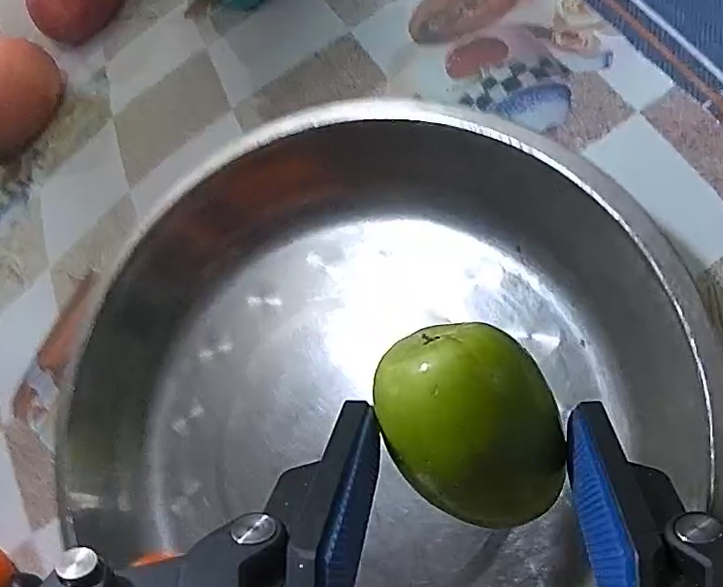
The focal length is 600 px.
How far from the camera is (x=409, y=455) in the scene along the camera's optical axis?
114mm

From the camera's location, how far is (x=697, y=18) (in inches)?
7.70

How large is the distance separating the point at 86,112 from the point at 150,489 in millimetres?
231

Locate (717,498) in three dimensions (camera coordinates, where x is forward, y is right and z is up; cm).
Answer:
(12.1, 8.5, -5.2)

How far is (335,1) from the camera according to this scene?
10.79 inches

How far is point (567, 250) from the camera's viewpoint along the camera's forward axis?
177mm

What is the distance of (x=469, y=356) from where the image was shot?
10.8 centimetres

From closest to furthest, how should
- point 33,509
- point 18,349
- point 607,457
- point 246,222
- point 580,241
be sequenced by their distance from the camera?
point 607,457 → point 580,241 → point 246,222 → point 33,509 → point 18,349

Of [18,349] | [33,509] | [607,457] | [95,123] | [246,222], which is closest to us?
[607,457]

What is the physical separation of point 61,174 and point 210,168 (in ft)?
0.513

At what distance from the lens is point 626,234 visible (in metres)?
0.152

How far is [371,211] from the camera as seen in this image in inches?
8.71

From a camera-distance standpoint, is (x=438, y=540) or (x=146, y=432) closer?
(x=438, y=540)

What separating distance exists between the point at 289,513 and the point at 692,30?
0.227 m

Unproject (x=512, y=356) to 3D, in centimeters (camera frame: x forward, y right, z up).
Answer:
(11.1, 2.9, -1.2)

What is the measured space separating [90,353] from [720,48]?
27.9 cm

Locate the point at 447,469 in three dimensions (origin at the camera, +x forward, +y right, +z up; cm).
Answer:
(10.9, 1.6, -3.4)

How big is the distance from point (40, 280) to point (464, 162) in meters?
0.241

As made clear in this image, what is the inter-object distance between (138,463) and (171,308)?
0.214 feet

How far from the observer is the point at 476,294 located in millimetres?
198

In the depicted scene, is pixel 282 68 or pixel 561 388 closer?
pixel 561 388

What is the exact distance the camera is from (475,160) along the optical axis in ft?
0.615

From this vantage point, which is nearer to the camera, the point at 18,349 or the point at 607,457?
the point at 607,457
